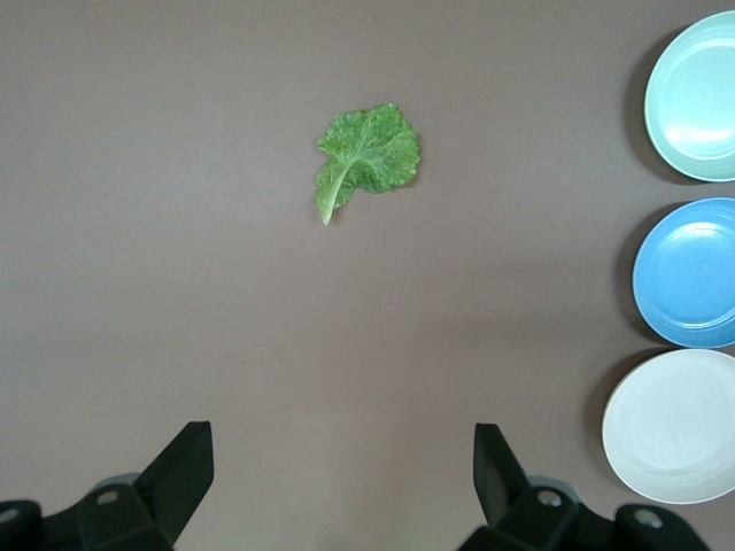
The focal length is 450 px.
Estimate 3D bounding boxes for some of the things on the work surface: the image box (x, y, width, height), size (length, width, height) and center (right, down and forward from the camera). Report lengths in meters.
- green lettuce leaf: [315, 104, 105, 121], [0.149, 0.115, 0.018], [-0.011, -0.156, 0.582] m

